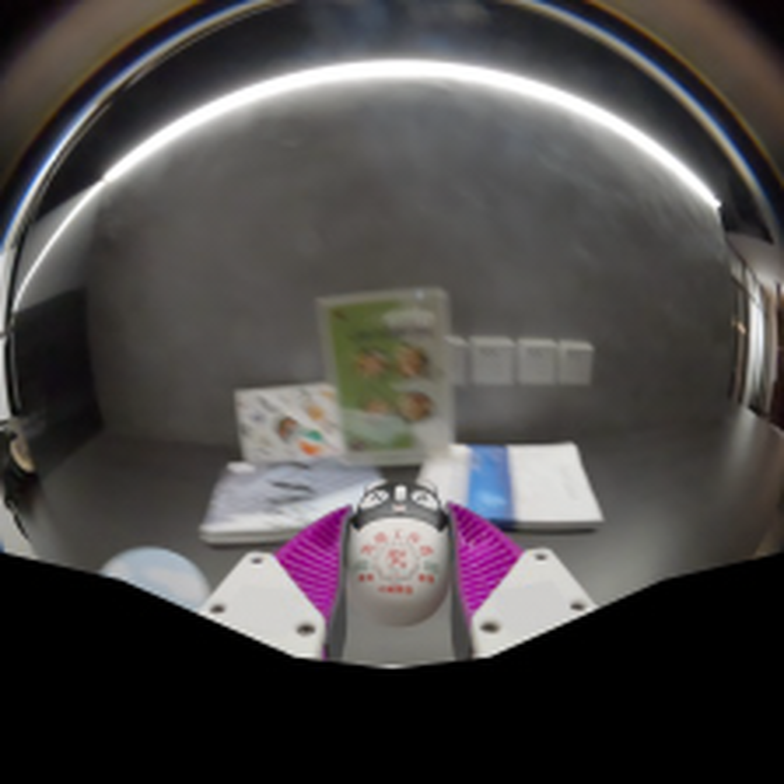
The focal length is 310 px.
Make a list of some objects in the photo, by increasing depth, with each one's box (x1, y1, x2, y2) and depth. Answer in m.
- white blue book: [420, 444, 602, 532], 0.449 m
- green framed picture: [318, 287, 455, 466], 0.529 m
- white wall socket: [556, 340, 595, 385], 0.589 m
- white wall socket: [518, 340, 556, 385], 0.591 m
- white wall socket: [469, 336, 514, 385], 0.591 m

